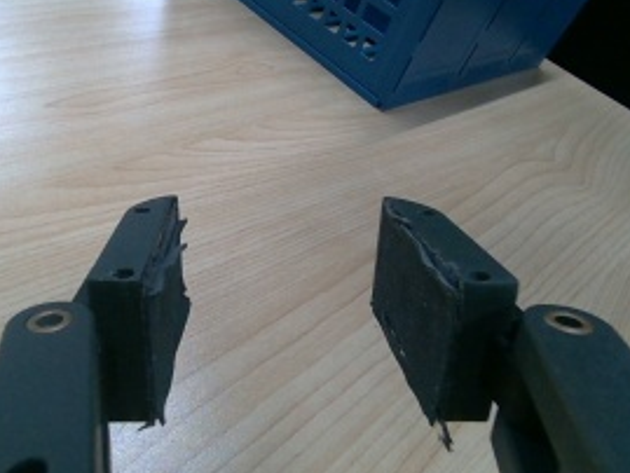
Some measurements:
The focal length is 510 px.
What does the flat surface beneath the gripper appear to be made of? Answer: The surface appears to be made of wood or a wood-grain laminate.
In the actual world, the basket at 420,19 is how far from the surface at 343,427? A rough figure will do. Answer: 244 mm
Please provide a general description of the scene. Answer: Two dark gripper fingers with worn, ragged inner pads extend over a pale surface with a visible wood grain. A blue basket with openings in its side is partly visible at the top of the view. A dark area appears beyond the edge of the surface in the upper right corner.
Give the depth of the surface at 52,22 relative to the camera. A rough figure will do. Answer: 293 mm
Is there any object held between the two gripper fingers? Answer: No, the space between the two gripper fingers is empty.
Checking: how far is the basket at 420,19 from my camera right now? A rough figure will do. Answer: 316 mm
